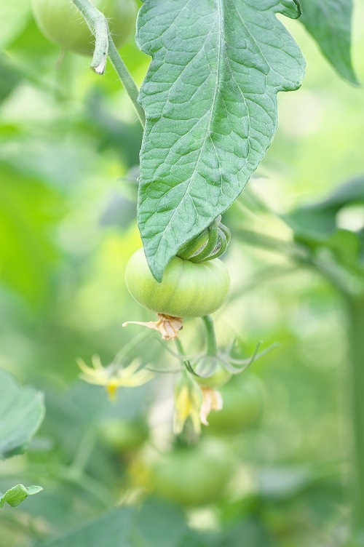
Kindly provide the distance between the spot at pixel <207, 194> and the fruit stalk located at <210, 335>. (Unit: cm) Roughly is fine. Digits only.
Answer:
8
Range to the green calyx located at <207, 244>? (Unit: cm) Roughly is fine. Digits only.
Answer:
42
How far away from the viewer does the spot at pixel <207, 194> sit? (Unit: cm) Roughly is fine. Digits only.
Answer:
40
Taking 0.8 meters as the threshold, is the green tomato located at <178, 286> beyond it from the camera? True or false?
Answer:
False.
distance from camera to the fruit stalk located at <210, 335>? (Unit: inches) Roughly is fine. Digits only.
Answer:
18
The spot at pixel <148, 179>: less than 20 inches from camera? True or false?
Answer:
True.
